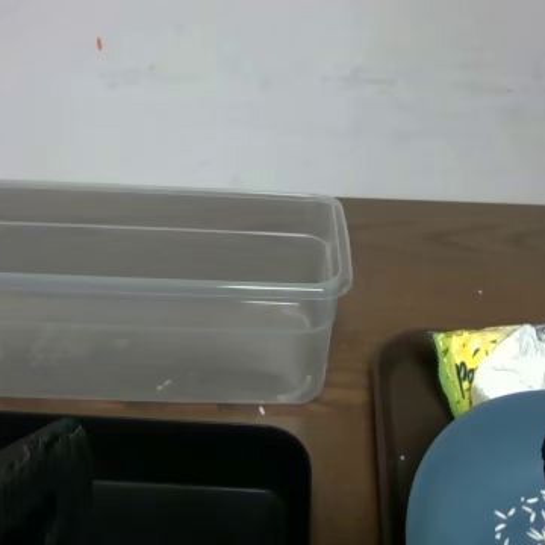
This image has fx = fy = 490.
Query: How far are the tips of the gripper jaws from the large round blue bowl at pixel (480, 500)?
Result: Close to 20 centimeters.
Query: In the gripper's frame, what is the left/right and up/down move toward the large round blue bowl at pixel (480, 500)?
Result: Go 9 centimeters right and 15 centimeters down.
